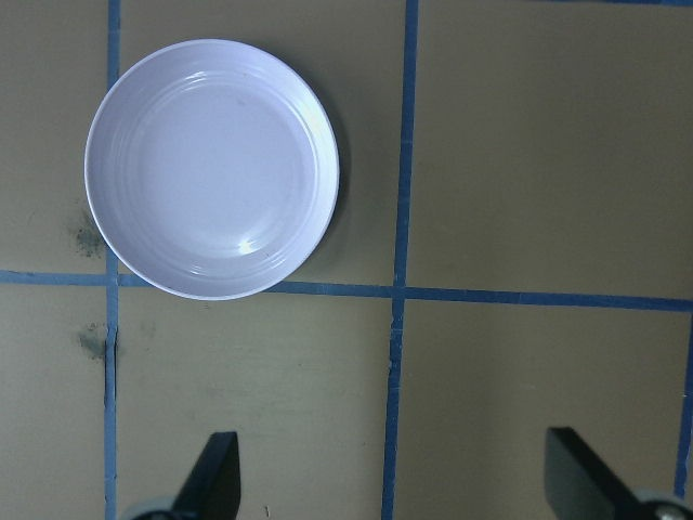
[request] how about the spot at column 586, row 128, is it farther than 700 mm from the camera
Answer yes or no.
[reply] no
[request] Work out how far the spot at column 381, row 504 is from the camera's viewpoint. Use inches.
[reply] about 16.7 in
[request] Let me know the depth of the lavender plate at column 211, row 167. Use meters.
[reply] about 0.409 m
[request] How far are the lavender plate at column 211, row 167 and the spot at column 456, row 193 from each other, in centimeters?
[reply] about 20.0 cm
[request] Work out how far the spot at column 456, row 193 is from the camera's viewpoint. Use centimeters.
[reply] about 40.5 cm
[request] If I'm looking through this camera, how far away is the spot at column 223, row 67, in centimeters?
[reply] about 39.5 cm
